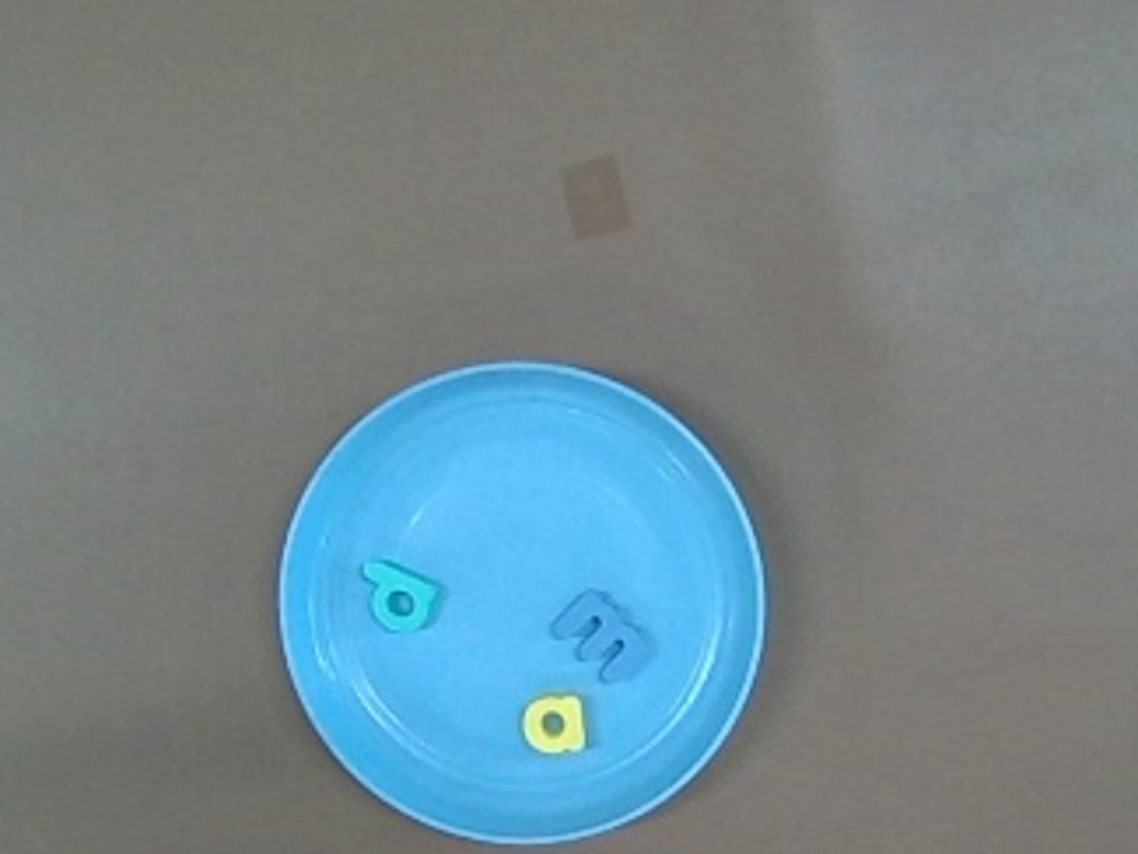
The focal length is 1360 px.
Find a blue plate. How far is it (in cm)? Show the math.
Position in the image: (523, 593)
Edges: (278, 603), (765, 603)
Size in the image = 765 - 278 = 487 px
Physical size ≈ 19.9 cm
Distance from the camera = focal length × physical size / size in the image = 1360 × 19.9 / 487 = 55.6 cm
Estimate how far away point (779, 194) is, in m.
0.555
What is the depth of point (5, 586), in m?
0.579
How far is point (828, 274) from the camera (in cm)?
55.9
